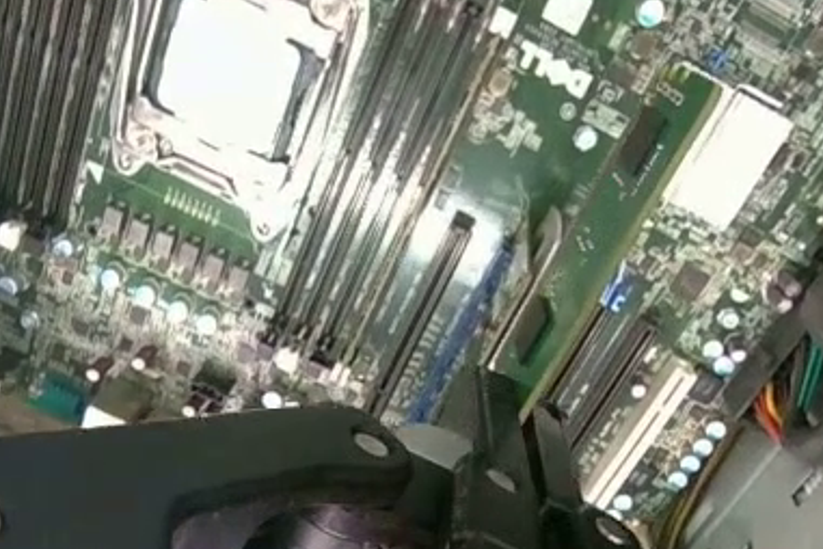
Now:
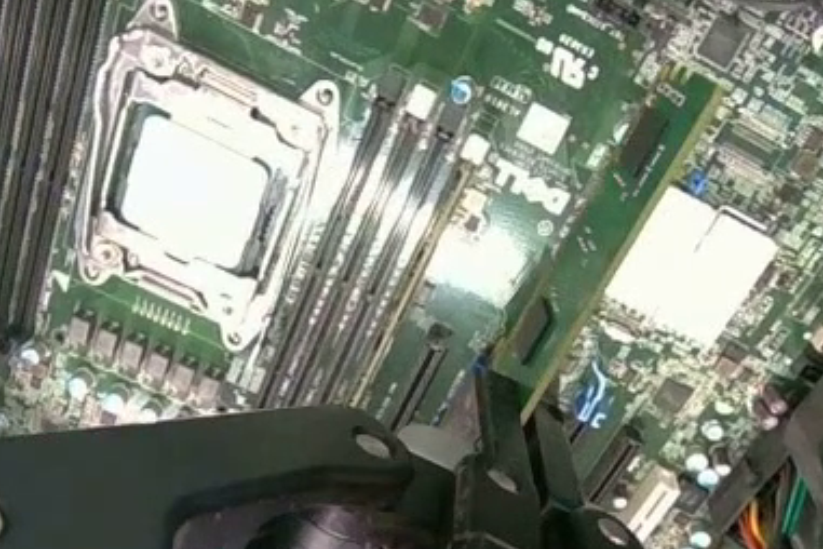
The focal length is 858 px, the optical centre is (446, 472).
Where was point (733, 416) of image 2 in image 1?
[748, 303]
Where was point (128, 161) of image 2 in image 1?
[164, 43]
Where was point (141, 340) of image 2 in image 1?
[172, 231]
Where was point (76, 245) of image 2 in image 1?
[111, 133]
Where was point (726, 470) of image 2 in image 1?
[742, 356]
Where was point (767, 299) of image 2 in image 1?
[782, 182]
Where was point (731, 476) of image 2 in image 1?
[746, 362]
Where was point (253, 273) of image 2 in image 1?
[284, 158]
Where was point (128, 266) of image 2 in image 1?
[162, 154]
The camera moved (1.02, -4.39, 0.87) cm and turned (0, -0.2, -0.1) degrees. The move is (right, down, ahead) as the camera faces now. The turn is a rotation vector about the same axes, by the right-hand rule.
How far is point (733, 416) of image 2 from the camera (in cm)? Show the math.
Same point in image 1: (748, 303)
Lens distortion: small
With the camera's turn undone = (748, 303) rotated by (0, 0.2, 0.1) degrees = (752, 303)
Disparity in y = 303 - 416 = -113 px
Pixels from centre = 303 - 472 = -169 px
Depth = (focal length * move down - pixels from centre * move ahead) / disparity = (858 * (-4.39) - (-169) * 0.87) / (-113) = (-3766.62 - (-147.03)) / (-113) = -3619.59 / (-113) = 32.0 cm
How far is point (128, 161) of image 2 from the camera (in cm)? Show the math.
Same point in image 1: (164, 43)
Lens distortion: small
With the camera's turn undone = (164, 43) rotated by (0, 0.2, 0.1) degrees = (168, 43)
Disparity in y = 43 - 161 = -118 px
Pixels from centre = 43 - 472 = -429 px
Depth = (focal length * move down - pixels from centre * move ahead) / disparity = (858 * (-4.39) - (-429) * 0.87) / (-118) = (-3766.62 - (-373.23)) / (-118) = -3393.39 / (-118) = 28.8 cm
